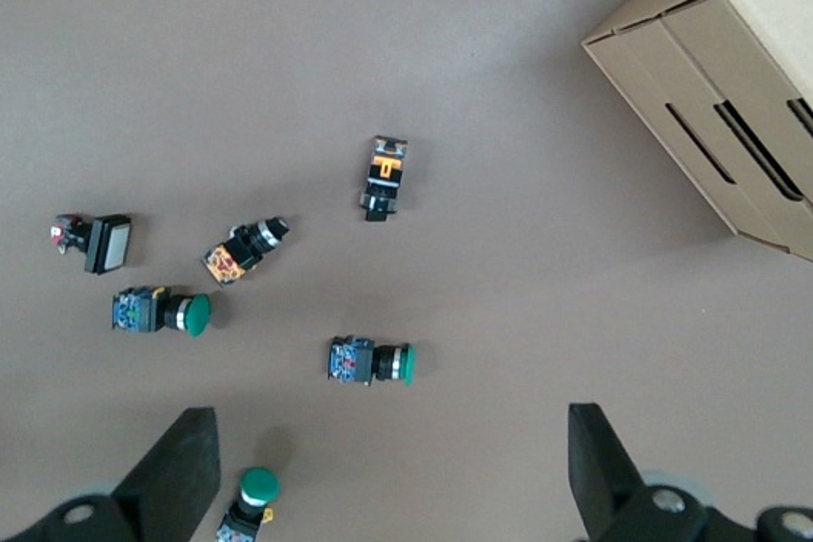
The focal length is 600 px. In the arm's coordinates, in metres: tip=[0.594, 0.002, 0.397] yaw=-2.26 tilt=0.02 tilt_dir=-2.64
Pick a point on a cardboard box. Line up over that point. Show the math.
Cardboard box: pixel (773, 37)
Spot straight below the gripper: (408, 209)
Offset right in the image ~ 0.191 m
Offset up in the image ~ 0.121 m
Image right, in the arm's axes = (cos(yaw), sin(yaw)) = (cos(-2.26), sin(-2.26)) = (-0.636, -0.772)
Image up, in the arm's axes = (-sin(yaw), cos(yaw)) = (0.772, -0.636)
Move = offset right * image right + offset up * image up = 0.191 * (-0.636, -0.772) + 0.121 * (0.772, -0.636) = (-0.028, -0.224) m
Target = tip + move = (0.594, 0.002) + (-0.028, -0.224) = (0.566, -0.222) m
Length of the move = sqrt((-0.028)**2 + (-0.224)**2) = 0.226 m
Lined up already (within 0.02 m)? 0.226 >= 0.02, so no
